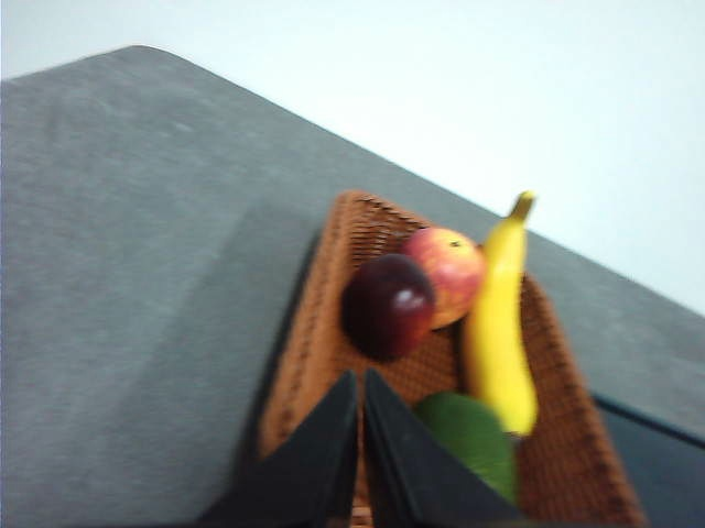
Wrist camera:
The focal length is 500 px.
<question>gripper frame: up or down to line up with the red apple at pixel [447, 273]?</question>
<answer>To aim directly at the red apple at pixel [447, 273], the end effector must shift, in its own frame, down.</answer>
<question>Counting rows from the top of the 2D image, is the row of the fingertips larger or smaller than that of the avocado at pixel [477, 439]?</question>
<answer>The row number is smaller for the fingertips.</answer>
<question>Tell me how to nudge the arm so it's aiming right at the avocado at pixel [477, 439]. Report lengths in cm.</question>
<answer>Approximately 5 cm to the right and 9 cm down.</answer>
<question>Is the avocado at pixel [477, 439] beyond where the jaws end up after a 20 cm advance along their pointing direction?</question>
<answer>no</answer>
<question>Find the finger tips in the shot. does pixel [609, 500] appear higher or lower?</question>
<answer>Pixel [609, 500] is lower in the shot.</answer>
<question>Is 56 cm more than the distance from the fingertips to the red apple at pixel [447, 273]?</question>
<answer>yes</answer>
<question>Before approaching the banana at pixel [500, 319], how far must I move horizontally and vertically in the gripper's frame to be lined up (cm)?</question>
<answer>Aligning the claw with the banana at pixel [500, 319] in gripper coordinates takes 10 cm to the right and 9 cm down.</answer>
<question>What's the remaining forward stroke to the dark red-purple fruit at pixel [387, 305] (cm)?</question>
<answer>About 18 cm along the axis.</answer>
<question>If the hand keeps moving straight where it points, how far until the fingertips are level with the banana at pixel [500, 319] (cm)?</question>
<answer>22 cm or so.</answer>
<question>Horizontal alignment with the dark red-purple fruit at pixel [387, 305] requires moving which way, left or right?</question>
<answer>Right, as far as I can tell.</answer>
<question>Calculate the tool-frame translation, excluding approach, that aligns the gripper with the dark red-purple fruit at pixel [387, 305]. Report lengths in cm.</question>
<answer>The in-plane displacement from the gripper axis to the dark red-purple fruit at pixel [387, 305] amounts to 2 cm to the right and 6 cm down.</answer>
